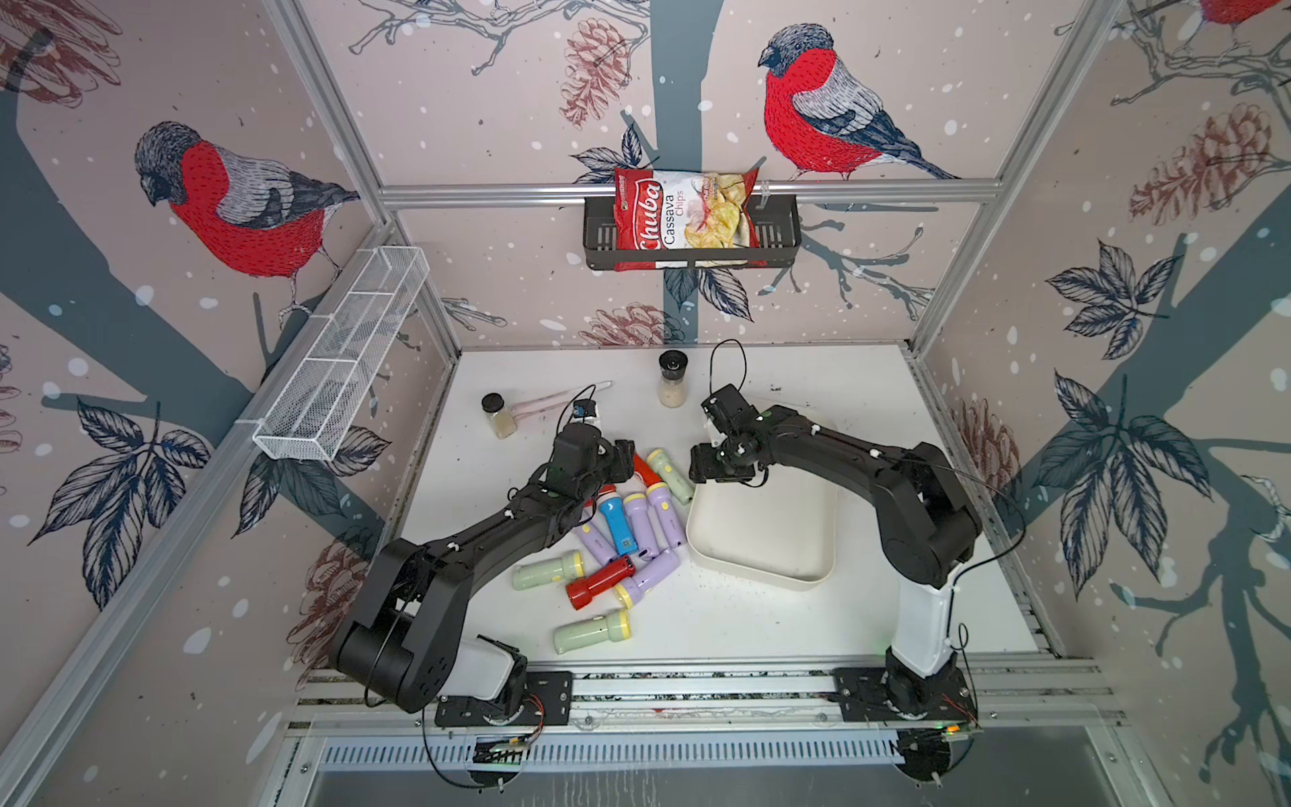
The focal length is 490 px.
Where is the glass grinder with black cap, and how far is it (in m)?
(672, 363), 1.049 m
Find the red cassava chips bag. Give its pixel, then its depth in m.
(654, 208), 0.886 m
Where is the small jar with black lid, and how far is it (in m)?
(503, 420), 1.019 m
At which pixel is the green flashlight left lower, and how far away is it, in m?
(571, 564), 0.847 m
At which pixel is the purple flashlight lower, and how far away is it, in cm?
(648, 575), 83.9 cm
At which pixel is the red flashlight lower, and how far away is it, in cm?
(580, 593), 81.7 cm
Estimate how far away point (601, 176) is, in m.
0.958
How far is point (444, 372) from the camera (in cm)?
125.8
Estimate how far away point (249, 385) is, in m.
0.680
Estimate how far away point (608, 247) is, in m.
0.948
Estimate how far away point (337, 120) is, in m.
0.825
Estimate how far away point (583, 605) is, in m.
0.819
